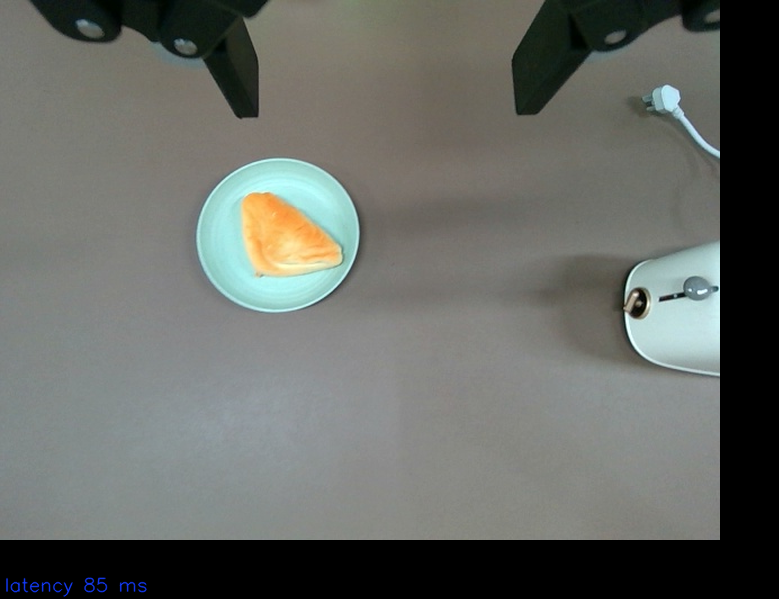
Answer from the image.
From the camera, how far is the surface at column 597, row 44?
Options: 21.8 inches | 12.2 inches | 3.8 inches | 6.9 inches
3.8 inches
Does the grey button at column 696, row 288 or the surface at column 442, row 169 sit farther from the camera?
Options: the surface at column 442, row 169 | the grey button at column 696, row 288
the surface at column 442, row 169
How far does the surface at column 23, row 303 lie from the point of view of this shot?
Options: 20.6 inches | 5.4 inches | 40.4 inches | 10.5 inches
20.6 inches
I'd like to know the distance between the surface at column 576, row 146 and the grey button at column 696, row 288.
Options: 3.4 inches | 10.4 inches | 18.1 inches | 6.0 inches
10.4 inches
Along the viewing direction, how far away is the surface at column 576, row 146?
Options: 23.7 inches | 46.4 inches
23.7 inches
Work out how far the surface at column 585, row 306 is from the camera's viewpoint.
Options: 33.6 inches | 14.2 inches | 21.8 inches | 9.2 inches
21.8 inches
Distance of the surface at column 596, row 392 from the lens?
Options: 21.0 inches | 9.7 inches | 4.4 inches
21.0 inches
